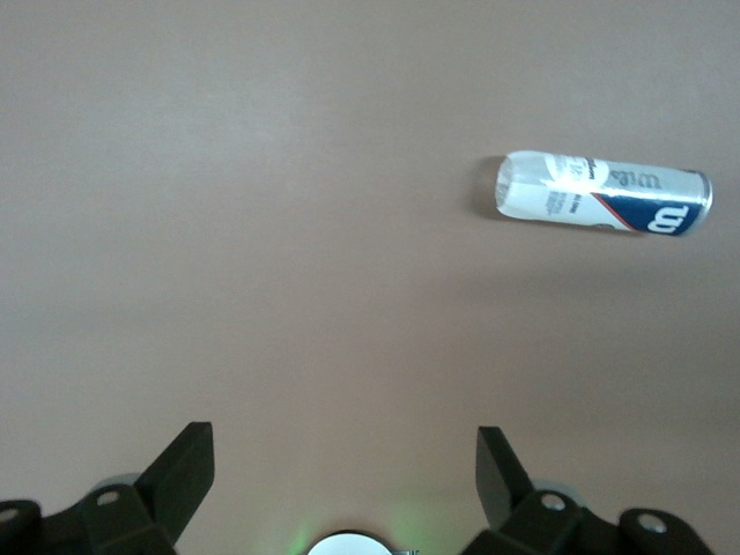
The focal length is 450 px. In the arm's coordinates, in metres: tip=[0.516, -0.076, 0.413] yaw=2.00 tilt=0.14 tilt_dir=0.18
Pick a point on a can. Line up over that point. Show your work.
Can: pixel (540, 185)
Where the gripper would land: (376, 257)
Error right in the image: about 0.177 m
Error up in the image: about 0.087 m
Image right, in the arm's axes = (cos(yaw), sin(yaw)) = (cos(2.00), sin(2.00)) = (-0.416, 0.909)
Image up, in the arm's axes = (-sin(yaw), cos(yaw)) = (-0.909, -0.416)
Move = error right * image right + error up * image up = 0.177 * (-0.416, 0.909) + 0.087 * (-0.909, -0.416) = (-0.153, 0.125) m
Target = tip + move = (0.516, -0.076) + (-0.153, 0.125) = (0.363, 0.049) m
Length of the move = sqrt((-0.153)^2 + 0.125^2) = 0.198 m
Lined up to begin with (within 0.02 m)? 0.198 >= 0.02, so no
